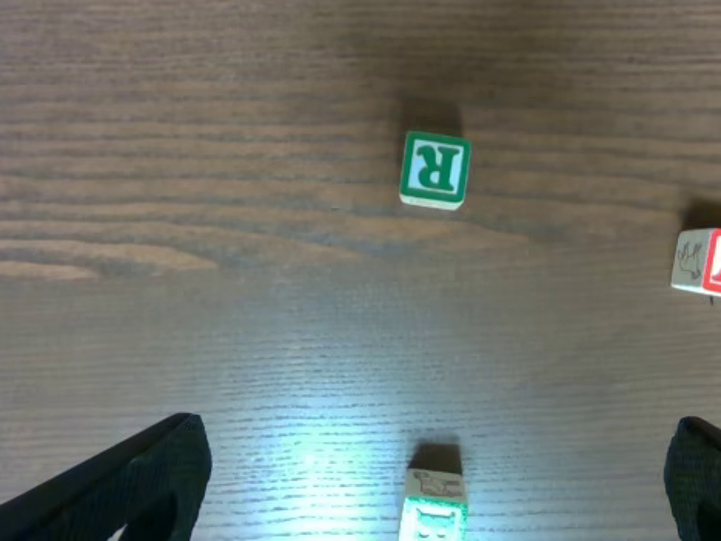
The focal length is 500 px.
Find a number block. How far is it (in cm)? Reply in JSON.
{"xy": [435, 504], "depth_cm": 22.8}
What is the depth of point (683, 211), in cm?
26.3
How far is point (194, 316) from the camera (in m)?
0.25
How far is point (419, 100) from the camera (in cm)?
25.7
